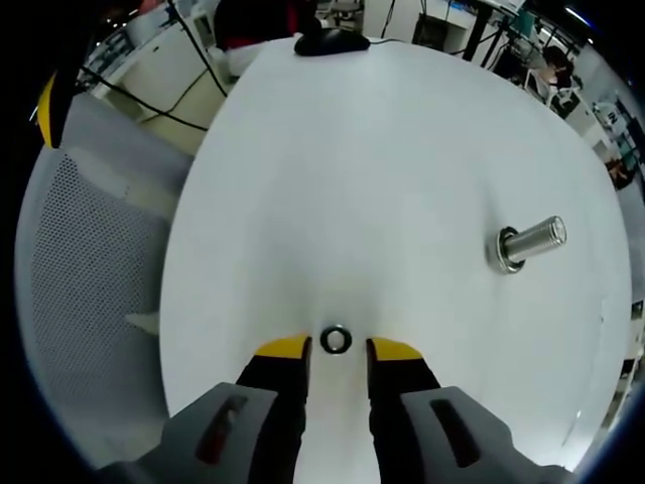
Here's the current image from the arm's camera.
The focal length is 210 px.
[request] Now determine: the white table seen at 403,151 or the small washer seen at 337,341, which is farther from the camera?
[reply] white table
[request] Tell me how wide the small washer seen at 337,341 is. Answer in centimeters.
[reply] 2.0
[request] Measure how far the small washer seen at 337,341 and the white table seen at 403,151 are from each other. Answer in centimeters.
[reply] 14.9
